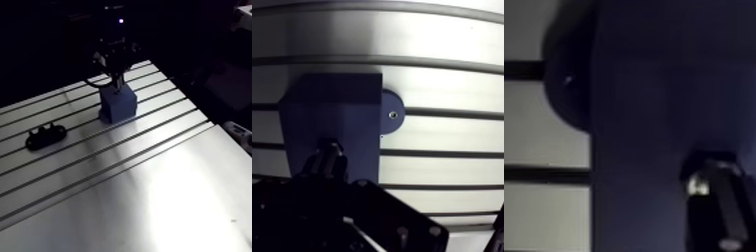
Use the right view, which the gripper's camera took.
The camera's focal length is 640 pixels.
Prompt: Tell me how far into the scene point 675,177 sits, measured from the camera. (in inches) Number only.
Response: 7.6

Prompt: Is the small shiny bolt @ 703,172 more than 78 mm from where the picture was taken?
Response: yep

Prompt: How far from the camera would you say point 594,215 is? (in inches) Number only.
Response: 7.9

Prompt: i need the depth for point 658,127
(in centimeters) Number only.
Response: 18.5

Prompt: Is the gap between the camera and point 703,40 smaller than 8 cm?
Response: nope

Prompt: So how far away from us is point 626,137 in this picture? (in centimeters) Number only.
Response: 18.6

